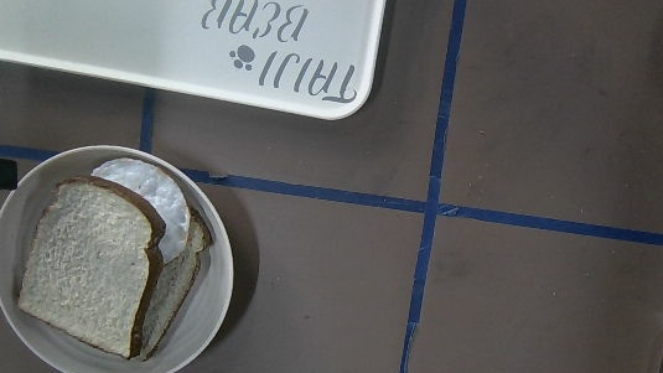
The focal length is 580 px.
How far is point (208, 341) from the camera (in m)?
0.477
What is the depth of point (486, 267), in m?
0.498
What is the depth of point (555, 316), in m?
0.504
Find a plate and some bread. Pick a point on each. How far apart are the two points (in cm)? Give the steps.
Plate: at (193, 329), depth ≈ 49.1 cm
Bread: at (94, 260), depth ≈ 45.4 cm
Gap across the image ≈ 8.8 cm
Depth gap = 49.1 - 45.4 = 3.7 cm
Total distance = sqrt(gap across the image^2 + depth gap^2) = sqrt(8.8^2 + 3.7^2) = 9.5 cm
